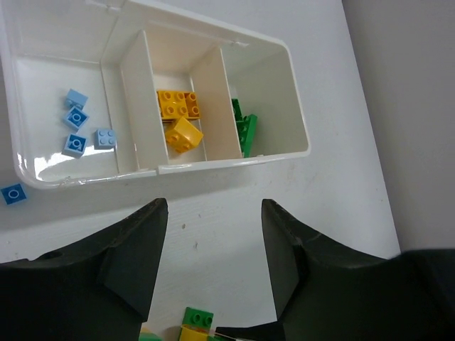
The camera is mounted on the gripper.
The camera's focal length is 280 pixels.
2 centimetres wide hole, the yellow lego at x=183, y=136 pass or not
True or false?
False

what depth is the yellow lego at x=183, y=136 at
Approximately 28.6 centimetres

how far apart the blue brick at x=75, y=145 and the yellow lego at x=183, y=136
Approximately 10.0 centimetres

